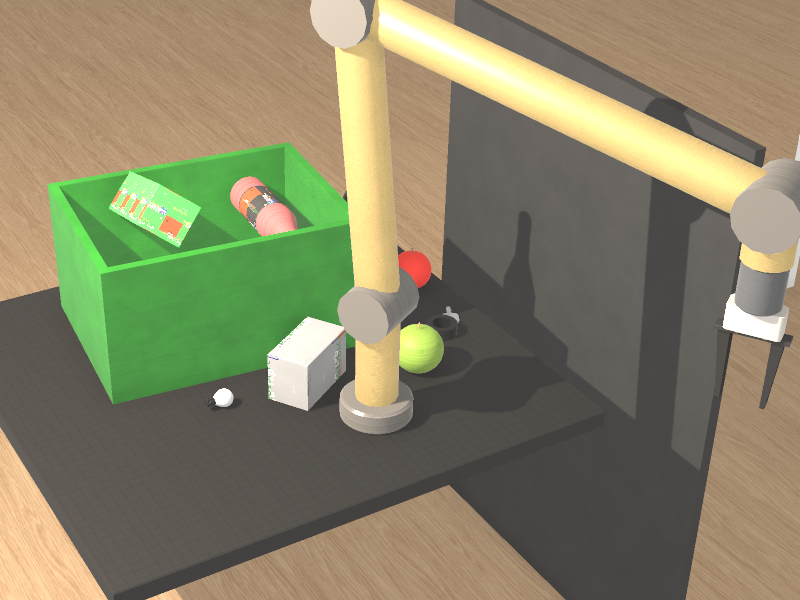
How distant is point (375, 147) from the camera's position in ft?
5.881

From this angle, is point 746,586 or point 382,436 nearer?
point 382,436

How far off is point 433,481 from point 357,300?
27.1 cm

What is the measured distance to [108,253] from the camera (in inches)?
88.11

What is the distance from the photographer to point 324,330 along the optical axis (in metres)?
2.074

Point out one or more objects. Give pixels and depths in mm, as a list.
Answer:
- box (306,363): 1997 mm

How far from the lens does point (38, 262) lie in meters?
3.762

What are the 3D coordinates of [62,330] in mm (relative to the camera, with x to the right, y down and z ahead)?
(-532, 48, 2199)

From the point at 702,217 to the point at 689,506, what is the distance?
0.507 m

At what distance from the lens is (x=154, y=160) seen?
4320 millimetres

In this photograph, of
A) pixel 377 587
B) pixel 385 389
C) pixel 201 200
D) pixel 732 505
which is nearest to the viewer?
pixel 385 389

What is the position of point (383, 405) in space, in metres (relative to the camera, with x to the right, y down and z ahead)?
(-0.023, 0.150, 1.987)

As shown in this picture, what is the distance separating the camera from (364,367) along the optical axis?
1.958m

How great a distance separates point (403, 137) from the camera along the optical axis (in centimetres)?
451.7

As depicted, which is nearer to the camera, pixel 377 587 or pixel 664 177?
pixel 664 177

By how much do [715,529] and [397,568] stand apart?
67.4 centimetres

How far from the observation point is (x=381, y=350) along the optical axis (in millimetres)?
1936

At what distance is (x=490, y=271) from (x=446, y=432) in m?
0.687
